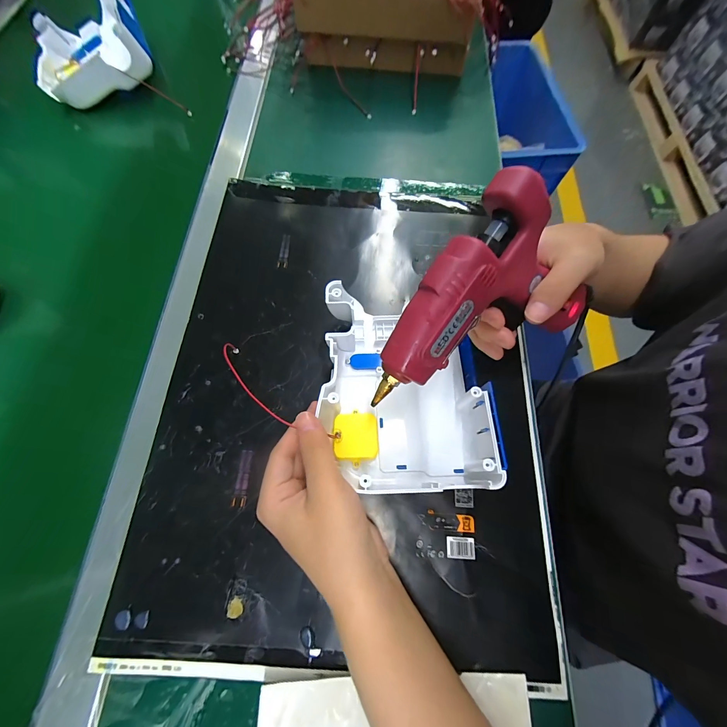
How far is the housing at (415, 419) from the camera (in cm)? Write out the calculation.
Opposite edges: (359, 302), (359, 494)
Real span ≈ 17.1 cm
Span in pixels = 494 - 302 = 192 px
Focal length ≈ 310 px
Depth = focal length * real span / span in pixels = 310 * 17.1 / 192 = 27.6 cm
